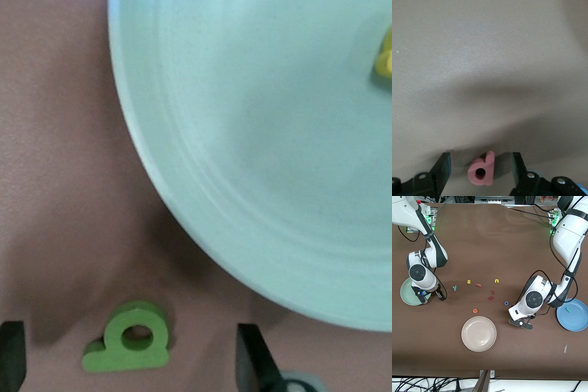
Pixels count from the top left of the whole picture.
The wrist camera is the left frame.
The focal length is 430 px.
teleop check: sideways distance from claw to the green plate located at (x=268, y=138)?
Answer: For the green plate located at (x=268, y=138): 0.048 meters to the right.
